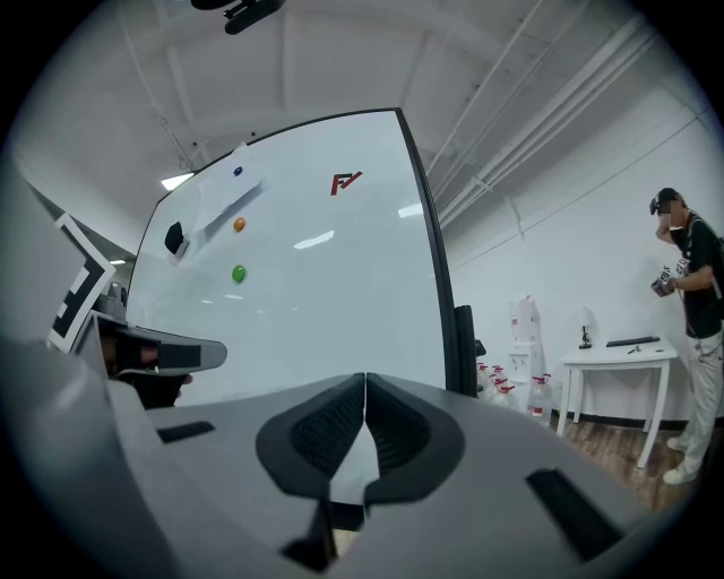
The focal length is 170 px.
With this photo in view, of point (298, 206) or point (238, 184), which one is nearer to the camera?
point (298, 206)

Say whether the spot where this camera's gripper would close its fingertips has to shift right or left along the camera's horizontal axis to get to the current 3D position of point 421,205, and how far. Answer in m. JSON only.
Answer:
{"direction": "right", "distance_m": 0.102}

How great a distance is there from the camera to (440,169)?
230.4cm

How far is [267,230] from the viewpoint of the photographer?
0.29 m

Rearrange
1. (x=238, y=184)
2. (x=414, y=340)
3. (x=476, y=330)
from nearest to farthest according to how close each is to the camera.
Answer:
(x=414, y=340), (x=238, y=184), (x=476, y=330)

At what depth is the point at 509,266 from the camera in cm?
191.1

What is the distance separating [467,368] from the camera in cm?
18.9

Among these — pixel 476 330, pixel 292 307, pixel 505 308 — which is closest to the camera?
pixel 292 307

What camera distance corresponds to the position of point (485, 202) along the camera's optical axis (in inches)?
89.20

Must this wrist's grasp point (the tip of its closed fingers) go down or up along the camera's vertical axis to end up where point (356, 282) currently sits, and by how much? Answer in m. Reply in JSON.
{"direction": "up", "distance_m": 0.062}

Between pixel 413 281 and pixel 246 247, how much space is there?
0.31 metres

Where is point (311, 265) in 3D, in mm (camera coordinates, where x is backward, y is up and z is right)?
(-260, 37, -84)

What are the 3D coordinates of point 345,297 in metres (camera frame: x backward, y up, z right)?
(-0.241, -0.013, -0.028)

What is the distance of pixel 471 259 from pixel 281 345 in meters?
3.11

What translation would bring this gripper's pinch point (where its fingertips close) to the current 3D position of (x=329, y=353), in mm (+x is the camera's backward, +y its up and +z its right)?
(-118, -36, -42)

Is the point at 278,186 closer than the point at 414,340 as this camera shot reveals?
No

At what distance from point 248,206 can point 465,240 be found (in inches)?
127.78

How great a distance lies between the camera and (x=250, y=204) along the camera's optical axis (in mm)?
319

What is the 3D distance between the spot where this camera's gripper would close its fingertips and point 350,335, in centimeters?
12.2

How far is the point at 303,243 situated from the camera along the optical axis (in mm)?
272

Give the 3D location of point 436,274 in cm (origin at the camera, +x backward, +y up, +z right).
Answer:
(-23.3, 2.1, 10.2)

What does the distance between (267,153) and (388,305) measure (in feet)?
1.73

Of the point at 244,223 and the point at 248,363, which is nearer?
the point at 248,363

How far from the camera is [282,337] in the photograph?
237 mm

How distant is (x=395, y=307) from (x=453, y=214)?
2862mm

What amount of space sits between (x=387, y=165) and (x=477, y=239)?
2900 mm

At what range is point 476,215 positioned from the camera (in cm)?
247.3
